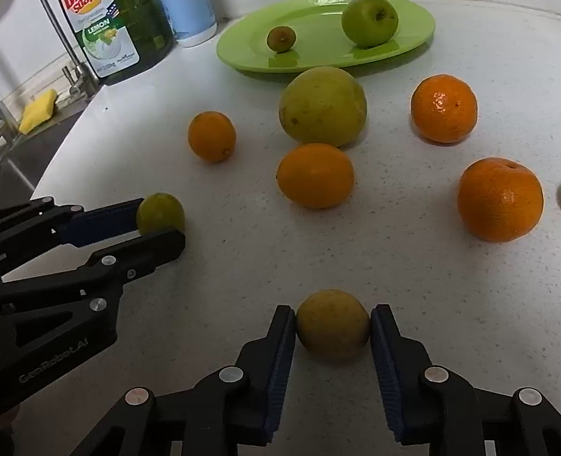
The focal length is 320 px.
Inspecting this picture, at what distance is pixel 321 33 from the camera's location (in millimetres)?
289

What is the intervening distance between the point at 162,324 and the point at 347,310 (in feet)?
0.324

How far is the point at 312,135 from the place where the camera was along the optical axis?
0.556 ft

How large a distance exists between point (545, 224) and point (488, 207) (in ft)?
0.176

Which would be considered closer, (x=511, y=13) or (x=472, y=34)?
(x=472, y=34)

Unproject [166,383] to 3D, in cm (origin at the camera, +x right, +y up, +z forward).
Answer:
(-5.8, -7.4, 13.6)

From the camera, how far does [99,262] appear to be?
12.4 centimetres

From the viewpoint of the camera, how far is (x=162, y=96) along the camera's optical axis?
0.297m

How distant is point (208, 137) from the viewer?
0.193m

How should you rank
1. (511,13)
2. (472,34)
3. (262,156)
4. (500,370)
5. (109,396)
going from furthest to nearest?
(511,13), (472,34), (262,156), (109,396), (500,370)

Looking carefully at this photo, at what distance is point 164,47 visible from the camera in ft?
1.202

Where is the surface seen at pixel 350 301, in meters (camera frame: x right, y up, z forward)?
(0.025, -0.027, 0.114)

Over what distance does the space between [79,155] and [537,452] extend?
0.381 m

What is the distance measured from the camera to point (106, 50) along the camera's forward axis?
0.324m

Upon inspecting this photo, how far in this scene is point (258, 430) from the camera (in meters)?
0.065

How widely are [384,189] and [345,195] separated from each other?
0.027 meters

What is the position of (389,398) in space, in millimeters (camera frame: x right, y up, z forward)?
(28, -47, 76)

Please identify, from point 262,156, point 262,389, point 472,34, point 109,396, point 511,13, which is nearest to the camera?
point 262,389

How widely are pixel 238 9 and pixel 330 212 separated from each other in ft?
1.280

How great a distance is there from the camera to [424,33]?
22.7cm

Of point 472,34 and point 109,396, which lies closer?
point 109,396

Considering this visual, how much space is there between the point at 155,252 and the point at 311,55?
21.8 cm

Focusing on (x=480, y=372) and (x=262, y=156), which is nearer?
(x=480, y=372)
